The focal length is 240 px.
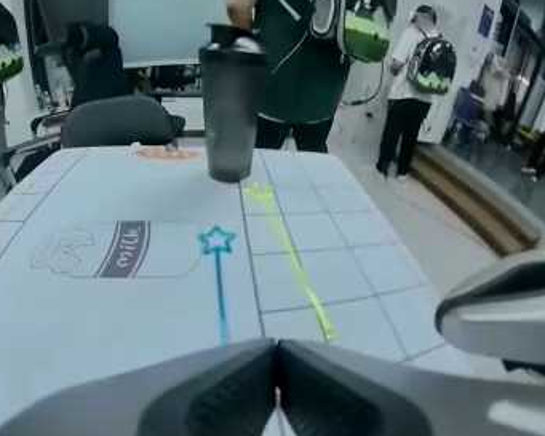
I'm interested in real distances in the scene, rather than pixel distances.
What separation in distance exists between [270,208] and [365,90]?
256.9cm

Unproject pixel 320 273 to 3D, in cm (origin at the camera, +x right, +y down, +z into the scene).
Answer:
(5.0, 5.8, 24.3)

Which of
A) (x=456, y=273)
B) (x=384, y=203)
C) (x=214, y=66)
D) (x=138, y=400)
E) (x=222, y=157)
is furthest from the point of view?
(x=384, y=203)

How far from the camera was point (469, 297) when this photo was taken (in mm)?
106

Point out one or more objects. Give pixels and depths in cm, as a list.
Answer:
- star stick [219, 289]: 21.4 cm
- dark shaker bottle [230, 110]: 29.8 cm
- milk-carton drawing [114, 248]: 23.3 cm

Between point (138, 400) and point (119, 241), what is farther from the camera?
point (119, 241)

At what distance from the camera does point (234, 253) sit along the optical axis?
25.1cm

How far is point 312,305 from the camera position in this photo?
0.21 metres

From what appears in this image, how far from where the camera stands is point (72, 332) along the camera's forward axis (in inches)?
6.11

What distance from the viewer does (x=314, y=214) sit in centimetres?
32.2

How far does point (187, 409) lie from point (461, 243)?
88.19 inches

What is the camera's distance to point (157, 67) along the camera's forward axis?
94.12 inches

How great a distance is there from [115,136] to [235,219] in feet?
2.64

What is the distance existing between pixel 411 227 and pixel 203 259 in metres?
1.90

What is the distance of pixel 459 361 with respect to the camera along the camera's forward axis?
0.17 m

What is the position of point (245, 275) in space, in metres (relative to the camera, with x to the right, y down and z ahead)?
(-0.026, 0.056, 0.231)

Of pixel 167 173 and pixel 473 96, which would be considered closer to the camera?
pixel 167 173

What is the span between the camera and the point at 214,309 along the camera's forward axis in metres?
0.20
